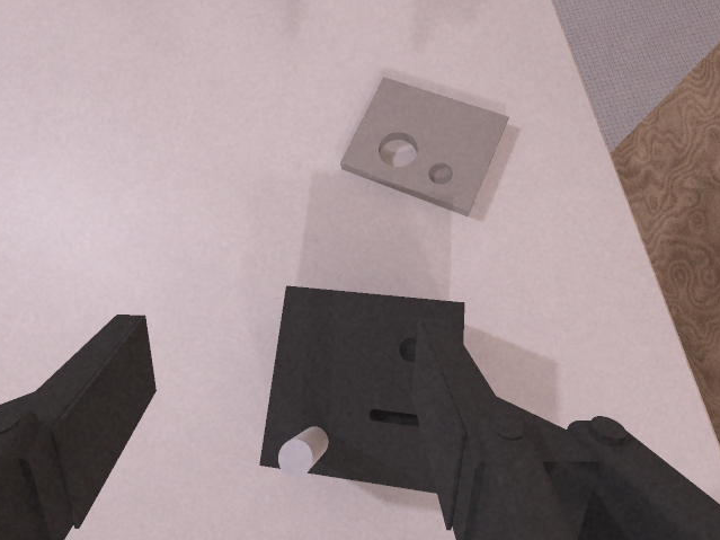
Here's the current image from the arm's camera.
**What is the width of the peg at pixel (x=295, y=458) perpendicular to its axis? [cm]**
1.1 cm

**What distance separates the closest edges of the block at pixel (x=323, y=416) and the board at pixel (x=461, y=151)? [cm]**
5.6 cm

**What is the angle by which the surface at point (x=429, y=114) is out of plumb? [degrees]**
90°

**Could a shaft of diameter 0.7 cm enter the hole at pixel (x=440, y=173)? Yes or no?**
Yes

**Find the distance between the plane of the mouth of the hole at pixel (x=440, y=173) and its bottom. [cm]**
0.3 cm

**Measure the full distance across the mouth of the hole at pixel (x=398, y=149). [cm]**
2.2 cm

